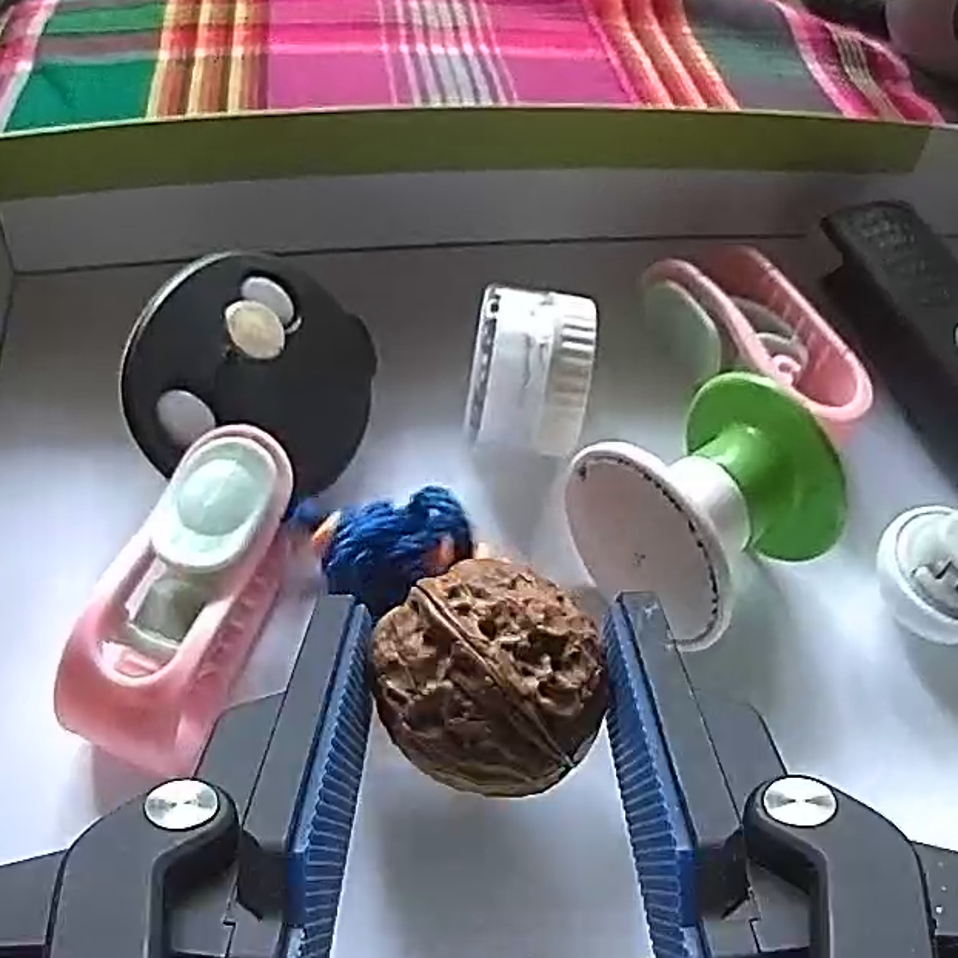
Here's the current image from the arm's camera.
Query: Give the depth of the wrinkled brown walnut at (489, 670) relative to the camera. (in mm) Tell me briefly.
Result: Roughly 105 millimeters.
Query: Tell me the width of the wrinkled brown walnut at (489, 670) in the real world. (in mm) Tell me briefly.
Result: Somewhere near 28 millimeters.
